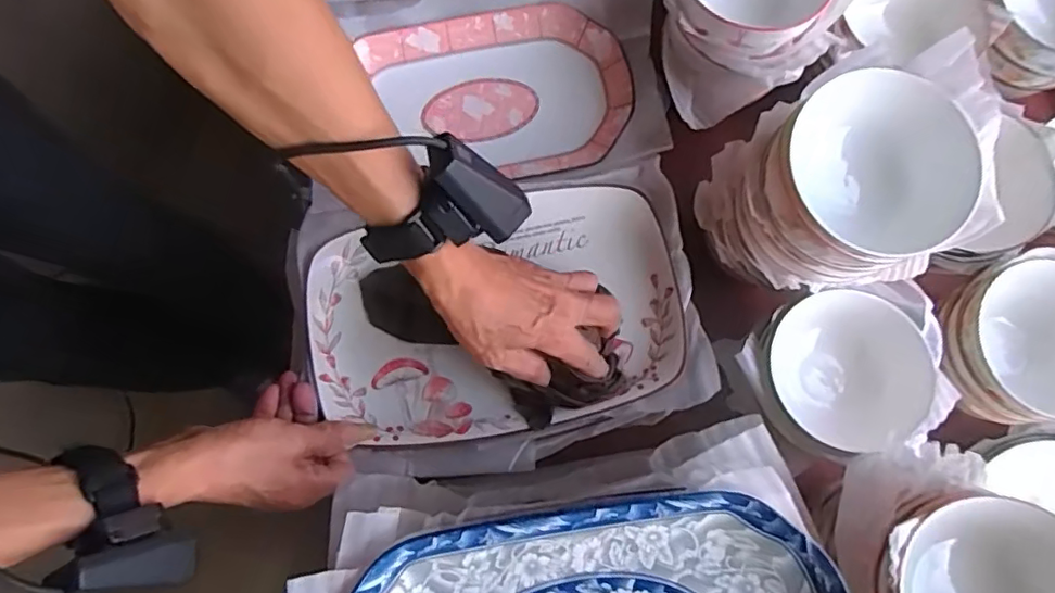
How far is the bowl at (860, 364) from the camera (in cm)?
49.4
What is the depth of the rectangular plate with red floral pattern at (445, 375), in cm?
52.5
